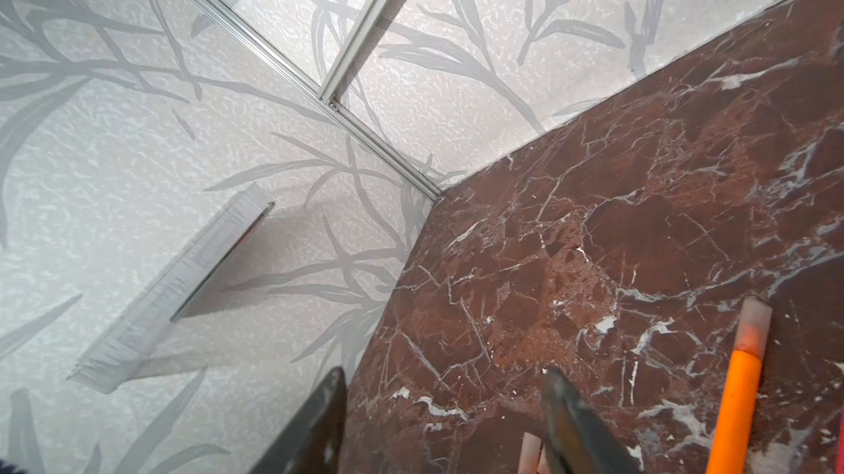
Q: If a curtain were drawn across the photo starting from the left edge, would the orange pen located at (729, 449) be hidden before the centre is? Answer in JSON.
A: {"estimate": "no"}
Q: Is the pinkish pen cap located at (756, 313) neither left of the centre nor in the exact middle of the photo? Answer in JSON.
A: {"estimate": "yes"}
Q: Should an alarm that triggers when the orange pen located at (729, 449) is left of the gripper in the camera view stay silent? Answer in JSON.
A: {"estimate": "yes"}
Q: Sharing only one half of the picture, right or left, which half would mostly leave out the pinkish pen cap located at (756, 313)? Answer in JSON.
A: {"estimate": "left"}
